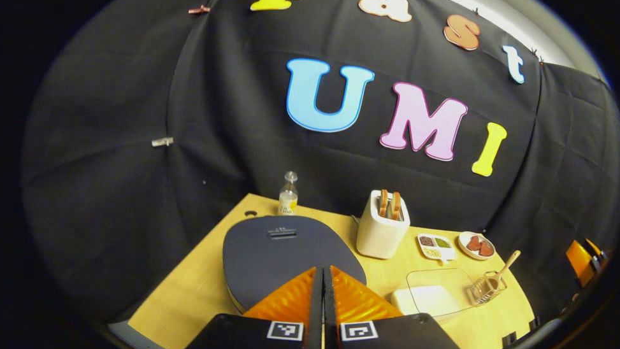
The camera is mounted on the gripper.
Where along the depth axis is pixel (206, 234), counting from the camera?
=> Close to 91.0 cm.
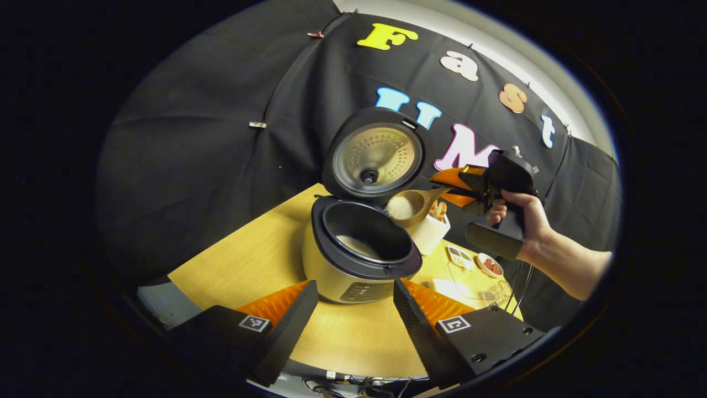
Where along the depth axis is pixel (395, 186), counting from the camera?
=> Close to 44.7 cm.
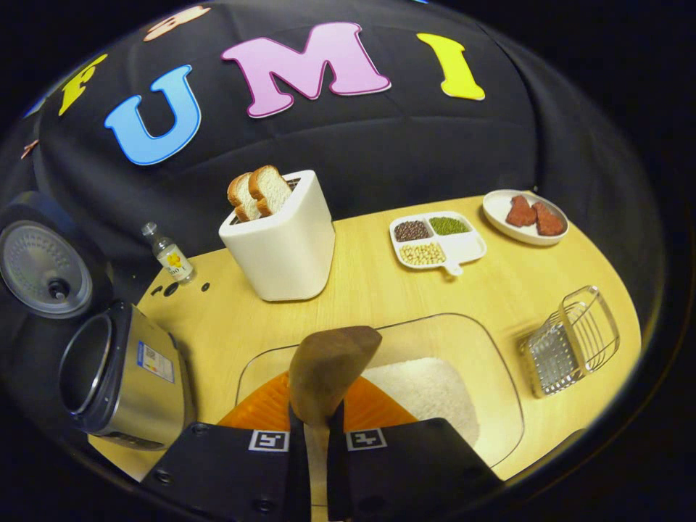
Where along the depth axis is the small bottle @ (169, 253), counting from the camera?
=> Close to 40.2 cm.
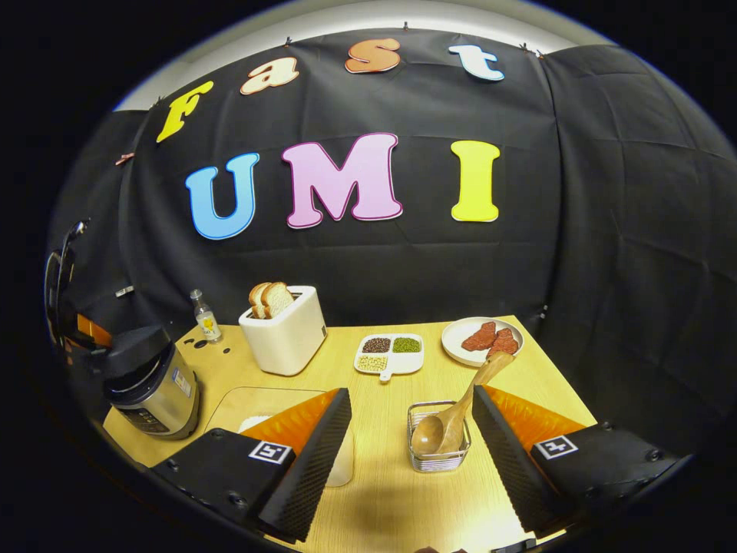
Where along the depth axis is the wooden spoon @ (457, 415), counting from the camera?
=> Close to 23.3 cm.
